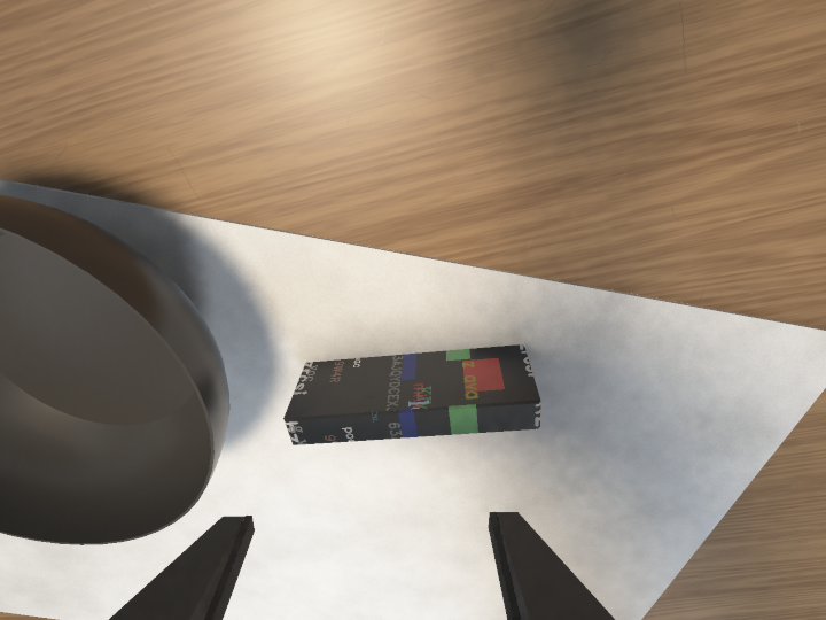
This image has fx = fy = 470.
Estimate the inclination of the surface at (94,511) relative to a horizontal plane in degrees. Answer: 80 degrees
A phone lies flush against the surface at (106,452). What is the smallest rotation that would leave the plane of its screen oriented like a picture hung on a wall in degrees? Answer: 43 degrees
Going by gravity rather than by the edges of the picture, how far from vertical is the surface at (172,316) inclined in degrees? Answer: 5 degrees
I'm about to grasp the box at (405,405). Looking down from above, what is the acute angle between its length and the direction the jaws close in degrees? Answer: 8 degrees
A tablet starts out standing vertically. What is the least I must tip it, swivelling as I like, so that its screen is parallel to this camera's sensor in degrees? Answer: 60 degrees
